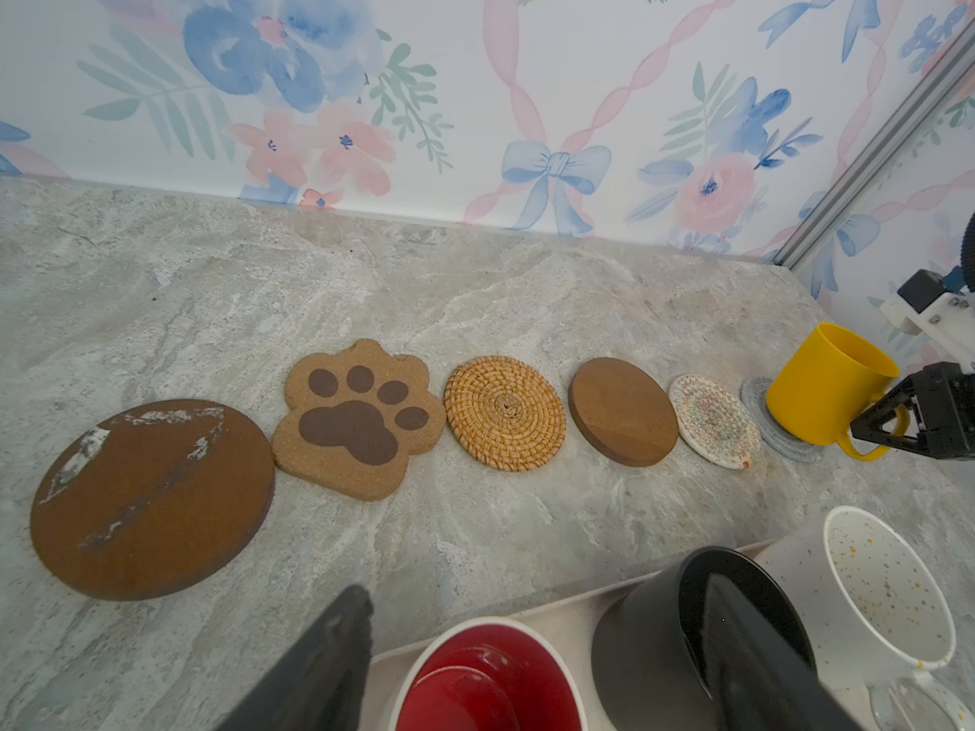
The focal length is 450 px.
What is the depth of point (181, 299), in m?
0.35
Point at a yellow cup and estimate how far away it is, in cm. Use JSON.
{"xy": [835, 377], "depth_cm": 42.6}
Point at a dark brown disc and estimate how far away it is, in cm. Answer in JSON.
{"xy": [151, 501], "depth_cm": 25.0}
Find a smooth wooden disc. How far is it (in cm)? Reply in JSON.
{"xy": [624, 414], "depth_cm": 41.6}
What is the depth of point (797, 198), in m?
0.74
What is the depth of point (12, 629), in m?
0.21
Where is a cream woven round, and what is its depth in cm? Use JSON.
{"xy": [507, 419], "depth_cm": 37.5}
